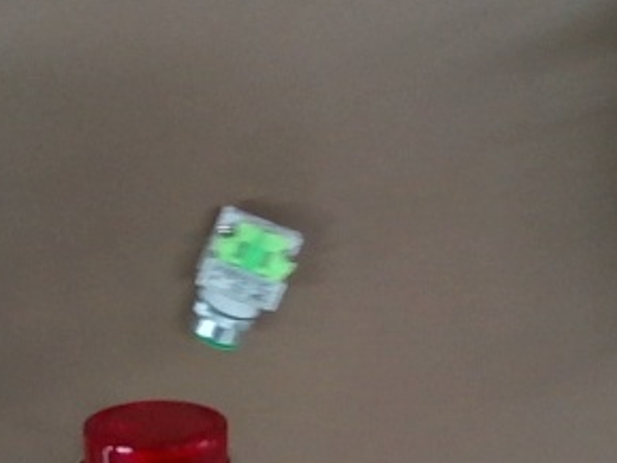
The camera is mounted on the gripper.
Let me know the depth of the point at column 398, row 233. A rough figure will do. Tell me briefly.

The point at column 398, row 233 has a depth from the camera of 16 in.

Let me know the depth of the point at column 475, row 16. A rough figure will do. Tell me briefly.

The point at column 475, row 16 has a depth from the camera of 15 in.

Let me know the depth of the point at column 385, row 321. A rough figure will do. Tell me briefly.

The point at column 385, row 321 has a depth from the camera of 16 in.

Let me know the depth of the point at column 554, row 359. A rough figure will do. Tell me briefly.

The point at column 554, row 359 has a depth from the camera of 17 in.

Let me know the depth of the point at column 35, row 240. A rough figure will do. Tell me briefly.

The point at column 35, row 240 has a depth from the camera of 15 in.

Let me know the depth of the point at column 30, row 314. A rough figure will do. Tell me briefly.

The point at column 30, row 314 has a depth from the camera of 16 in.

